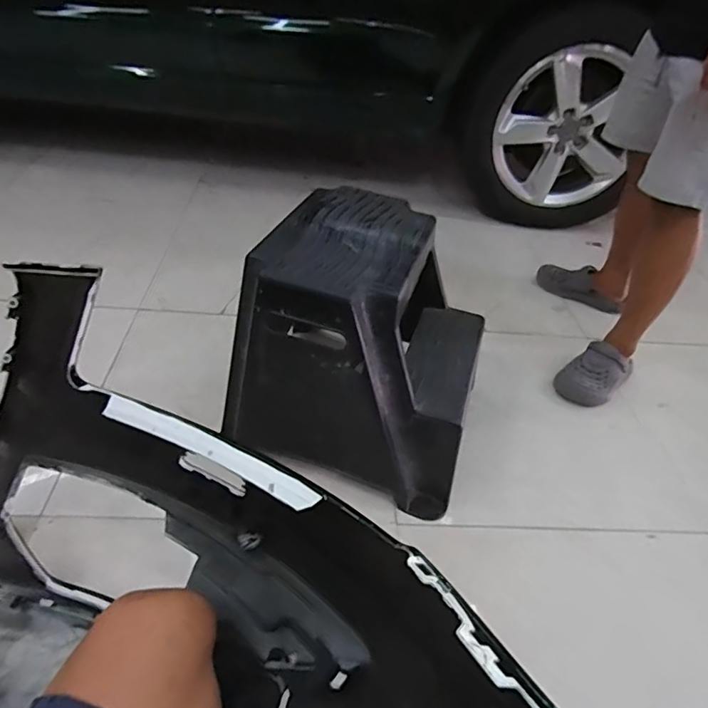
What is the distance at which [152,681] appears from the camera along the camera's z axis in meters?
0.406

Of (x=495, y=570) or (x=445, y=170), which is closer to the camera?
(x=495, y=570)

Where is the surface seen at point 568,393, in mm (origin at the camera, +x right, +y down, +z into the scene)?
(501, 92, 1223)

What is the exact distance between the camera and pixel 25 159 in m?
1.920

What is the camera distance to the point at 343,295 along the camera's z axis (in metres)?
0.762

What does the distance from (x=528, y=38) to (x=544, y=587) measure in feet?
5.321

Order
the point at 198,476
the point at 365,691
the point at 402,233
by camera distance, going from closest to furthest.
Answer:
the point at 365,691, the point at 198,476, the point at 402,233

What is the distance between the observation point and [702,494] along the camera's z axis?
103.9cm

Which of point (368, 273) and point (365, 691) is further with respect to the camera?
point (368, 273)

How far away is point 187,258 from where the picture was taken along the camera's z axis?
1583mm

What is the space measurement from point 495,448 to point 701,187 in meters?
0.646

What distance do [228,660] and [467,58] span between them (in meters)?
1.884

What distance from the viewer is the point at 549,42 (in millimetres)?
1649

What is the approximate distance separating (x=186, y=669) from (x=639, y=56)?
1439mm

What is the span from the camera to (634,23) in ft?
5.080

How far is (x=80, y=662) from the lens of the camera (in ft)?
1.367

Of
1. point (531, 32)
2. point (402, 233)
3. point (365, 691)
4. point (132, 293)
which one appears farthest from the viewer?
point (531, 32)

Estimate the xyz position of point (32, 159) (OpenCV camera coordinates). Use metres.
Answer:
(-1.190, -0.718, 1.940)

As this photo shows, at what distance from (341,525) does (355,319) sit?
316mm

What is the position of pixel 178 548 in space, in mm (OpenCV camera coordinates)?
(-306, 339, 913)

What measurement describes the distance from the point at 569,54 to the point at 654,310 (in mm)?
964

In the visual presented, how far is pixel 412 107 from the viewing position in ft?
7.736

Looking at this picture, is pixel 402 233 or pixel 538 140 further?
pixel 538 140
